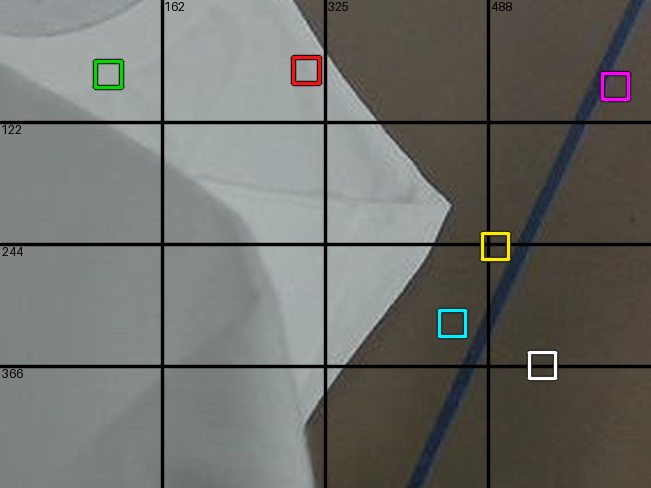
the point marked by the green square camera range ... 46.3 cm
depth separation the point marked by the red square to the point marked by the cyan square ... 8.3 cm
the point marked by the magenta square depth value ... 64.7 cm
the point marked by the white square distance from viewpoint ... 65.0 cm
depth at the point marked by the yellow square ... 61.4 cm
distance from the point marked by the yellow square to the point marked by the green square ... 25.5 cm
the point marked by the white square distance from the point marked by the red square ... 24.5 cm
